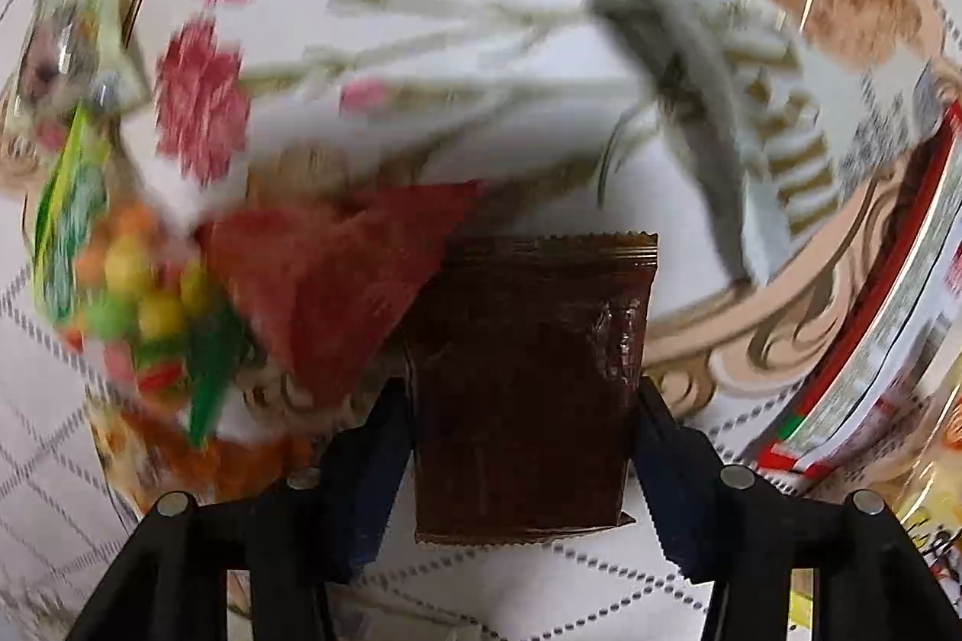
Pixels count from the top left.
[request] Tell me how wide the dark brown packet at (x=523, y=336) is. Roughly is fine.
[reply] Around 5 cm
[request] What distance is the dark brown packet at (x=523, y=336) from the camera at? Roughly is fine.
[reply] Around 10 cm
